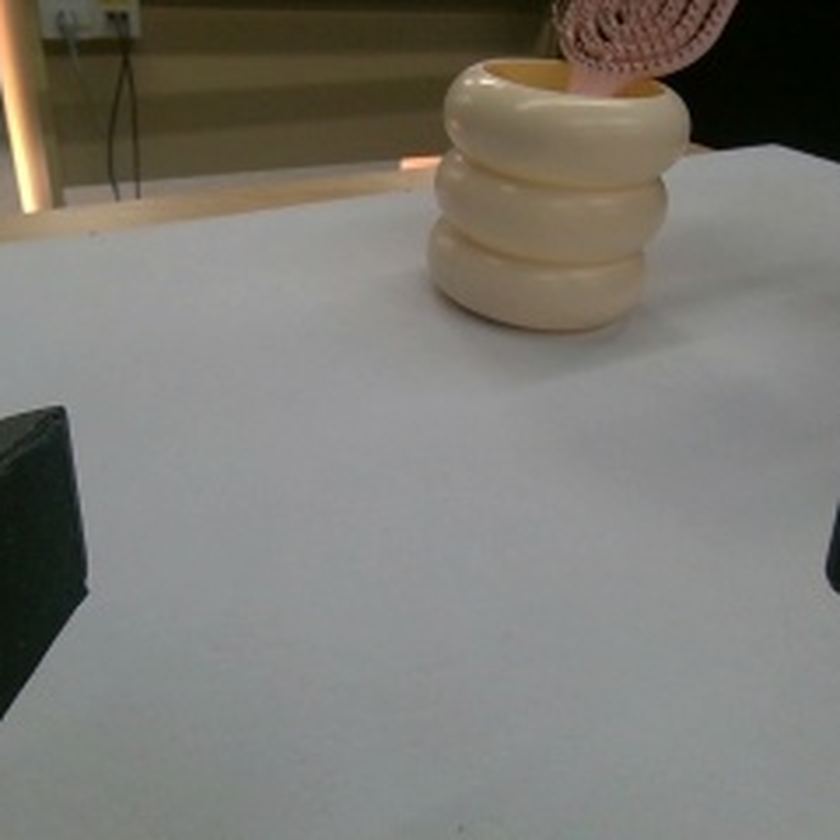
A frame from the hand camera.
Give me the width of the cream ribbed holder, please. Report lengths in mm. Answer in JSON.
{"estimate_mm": 97}
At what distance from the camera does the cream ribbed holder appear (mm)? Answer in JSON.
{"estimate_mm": 304}
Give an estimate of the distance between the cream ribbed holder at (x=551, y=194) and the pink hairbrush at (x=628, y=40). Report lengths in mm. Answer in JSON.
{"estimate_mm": 76}
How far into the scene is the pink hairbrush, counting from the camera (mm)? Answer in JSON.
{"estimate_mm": 314}
